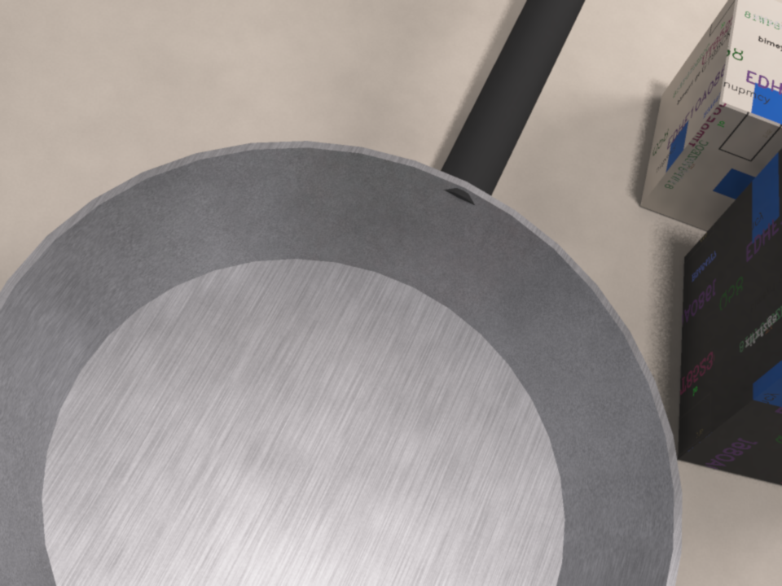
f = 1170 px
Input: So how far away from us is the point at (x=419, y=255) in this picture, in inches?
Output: 17.9
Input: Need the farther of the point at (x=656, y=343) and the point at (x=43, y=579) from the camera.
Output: point at (x=656, y=343)
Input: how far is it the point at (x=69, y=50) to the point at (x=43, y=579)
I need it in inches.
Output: 8.8
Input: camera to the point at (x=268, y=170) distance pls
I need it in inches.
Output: 17.0
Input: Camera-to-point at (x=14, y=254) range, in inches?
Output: 17.1
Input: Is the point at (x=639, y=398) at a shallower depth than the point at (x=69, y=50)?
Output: Yes
